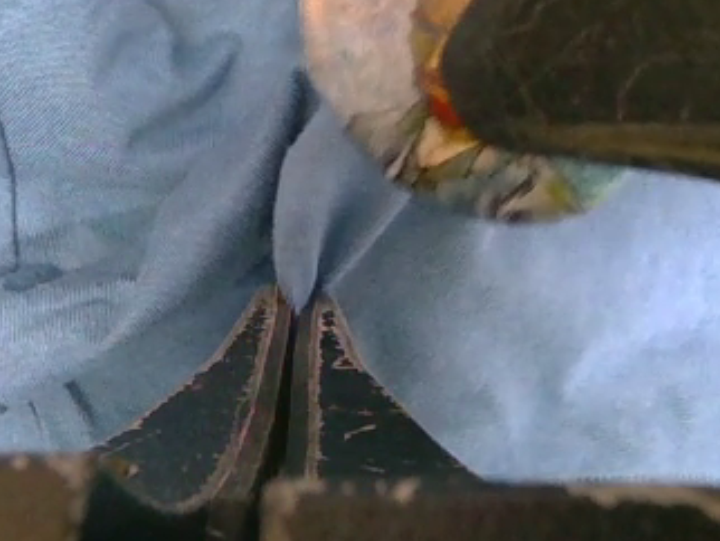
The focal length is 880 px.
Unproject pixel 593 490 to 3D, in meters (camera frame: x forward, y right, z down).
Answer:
(0.034, 0.009, 0.008)

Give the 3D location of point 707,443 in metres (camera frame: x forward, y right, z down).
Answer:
(0.217, 0.084, 0.042)

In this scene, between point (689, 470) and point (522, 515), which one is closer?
point (522, 515)

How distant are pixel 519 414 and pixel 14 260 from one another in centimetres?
11.1

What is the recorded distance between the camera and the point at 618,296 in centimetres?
20.1

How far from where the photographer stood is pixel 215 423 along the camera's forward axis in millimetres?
90

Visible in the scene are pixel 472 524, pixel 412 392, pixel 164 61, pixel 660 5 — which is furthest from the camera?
pixel 412 392

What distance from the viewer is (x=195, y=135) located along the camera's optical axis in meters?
0.15

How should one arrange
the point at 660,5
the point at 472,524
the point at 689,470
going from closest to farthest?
the point at 472,524 → the point at 660,5 → the point at 689,470

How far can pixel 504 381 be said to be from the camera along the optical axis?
0.642 ft

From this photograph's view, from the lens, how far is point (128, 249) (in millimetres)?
162

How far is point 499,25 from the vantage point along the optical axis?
8.4cm

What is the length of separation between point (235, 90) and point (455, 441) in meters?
0.09

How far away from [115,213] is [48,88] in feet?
0.10

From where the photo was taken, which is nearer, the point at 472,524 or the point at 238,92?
the point at 472,524

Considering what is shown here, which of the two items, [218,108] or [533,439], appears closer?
[218,108]

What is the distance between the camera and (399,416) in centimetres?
9.4

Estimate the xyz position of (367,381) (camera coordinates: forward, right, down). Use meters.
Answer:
(0.105, 0.001, 0.013)

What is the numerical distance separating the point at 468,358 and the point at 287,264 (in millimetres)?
63

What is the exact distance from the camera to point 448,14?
0.323 feet

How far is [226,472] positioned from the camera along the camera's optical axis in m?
0.08

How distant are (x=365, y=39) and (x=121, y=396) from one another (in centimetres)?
9.5

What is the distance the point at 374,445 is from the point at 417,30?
48 millimetres
